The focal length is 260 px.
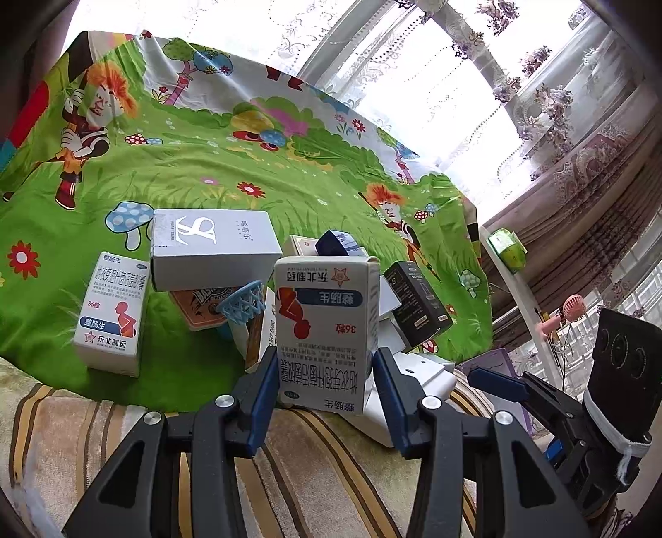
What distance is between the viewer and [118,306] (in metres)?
0.111

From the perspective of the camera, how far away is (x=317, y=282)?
0.322ft

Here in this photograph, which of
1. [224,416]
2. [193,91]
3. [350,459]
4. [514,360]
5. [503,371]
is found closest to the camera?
[224,416]

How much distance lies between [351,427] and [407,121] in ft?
2.586

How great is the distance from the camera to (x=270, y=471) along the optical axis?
9.5 centimetres

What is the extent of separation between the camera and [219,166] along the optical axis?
1.021 feet

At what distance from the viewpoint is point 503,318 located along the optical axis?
2.807ft

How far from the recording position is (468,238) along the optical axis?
53.7cm

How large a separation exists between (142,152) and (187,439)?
1.117ft

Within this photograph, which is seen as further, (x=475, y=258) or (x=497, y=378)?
(x=475, y=258)

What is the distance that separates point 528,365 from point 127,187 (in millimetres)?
2045

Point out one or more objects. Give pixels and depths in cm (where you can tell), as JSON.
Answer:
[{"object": "green cartoon cloth", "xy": [207, 165], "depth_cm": 29.7}, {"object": "white medicine box", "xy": [327, 330], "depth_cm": 9.9}, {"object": "small blue basketball hoop toy", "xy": [243, 306]}]

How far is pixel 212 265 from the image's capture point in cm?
14.2

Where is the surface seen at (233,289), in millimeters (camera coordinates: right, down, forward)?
(-65, 2, 170)

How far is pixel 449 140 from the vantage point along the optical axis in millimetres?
670

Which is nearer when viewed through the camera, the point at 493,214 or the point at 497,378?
the point at 497,378

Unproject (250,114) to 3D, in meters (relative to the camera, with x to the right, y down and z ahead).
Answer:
(-0.148, -0.338, 0.402)

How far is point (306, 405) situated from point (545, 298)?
171.1cm
